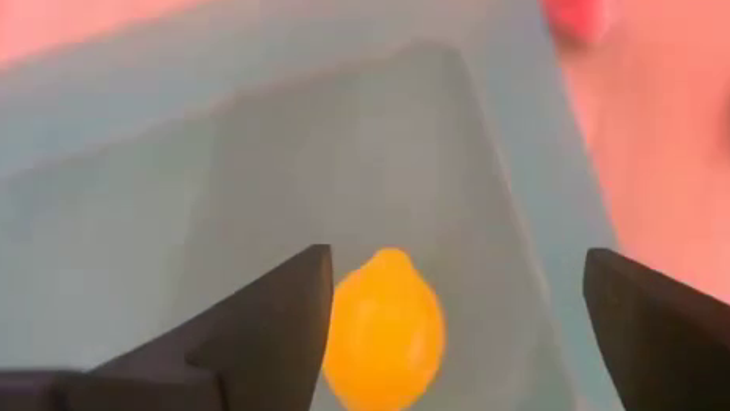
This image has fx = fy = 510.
<question>Tell me how far into the scene the spot at pixel (551, 296) sits, measured from the camera. Report lengths in inches. Tell me briefly.</question>
<answer>7.6 inches, roughly.</answer>
<question>Tell me how far into the scene the lemon at (384, 334) sits, measured from the camera. Report lengths in inches. Tell me briefly.</question>
<answer>6.2 inches, roughly.</answer>
<question>Tell me how far into the scene the spot at pixel (332, 118) sits, measured from the camera. Report lengths in inches. Tell me briefly.</question>
<answer>7.8 inches, roughly.</answer>
<question>Tell me how far into the scene the spot at pixel (642, 167) sits, measured from the camera. Report lengths in inches. Tell me briefly.</question>
<answer>7.5 inches, roughly.</answer>
<question>Tell me how far into the scene the spot at pixel (530, 407) sits, measured from the camera. Report lengths in inches. Tell me briefly.</question>
<answer>7.6 inches, roughly.</answer>
<question>Tell me how far into the scene the spot at pixel (551, 273) sits, measured from the camera. Report lengths in inches. Tell me briefly.</question>
<answer>7.6 inches, roughly.</answer>
<question>Estimate the distance between the camera and the spot at pixel (578, 249). Report lengths in inches. Answer in a sentence.</question>
<answer>It's about 7.6 inches away.</answer>
